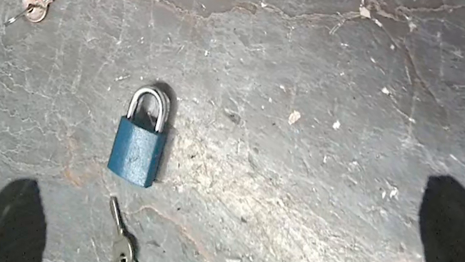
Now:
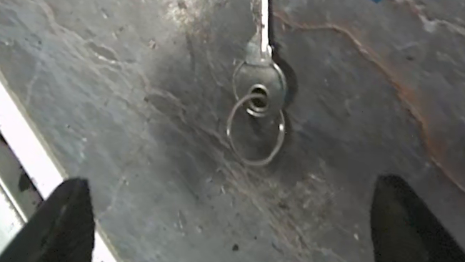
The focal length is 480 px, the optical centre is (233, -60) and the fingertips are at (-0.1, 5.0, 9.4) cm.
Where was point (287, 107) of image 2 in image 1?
[137, 258]
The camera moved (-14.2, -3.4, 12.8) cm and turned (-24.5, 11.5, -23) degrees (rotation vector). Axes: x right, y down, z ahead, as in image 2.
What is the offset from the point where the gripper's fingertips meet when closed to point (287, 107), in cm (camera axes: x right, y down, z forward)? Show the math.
Same point in image 1: (137, 258)
Lens distortion: small
With the camera's turn undone = (137, 258) rotated by (24.5, -11.5, 23) degrees = (-18, -40)
Shift in x = -18 - 287 = -305 px
Pixels from centre = -18 - 233 = -251 px
Depth = (focal length * move right - pixels from centre * move ahead) / shift = (480 * (-14.2) - (-251) * 12.8) / (-305) = (-6816 - (-3212.8)) / (-305) = -3603.2 / (-305) = 11.8 cm
Right of the camera: about 1.3 cm
Down from the camera: about 3.9 cm
Offset = (right, down, depth) - fingertips = (1.3, 3.9, 11.8) - (-0.1, 5.0, 9.4) = (1.4, -1.1, 2.4) cm
Between the fingers? no
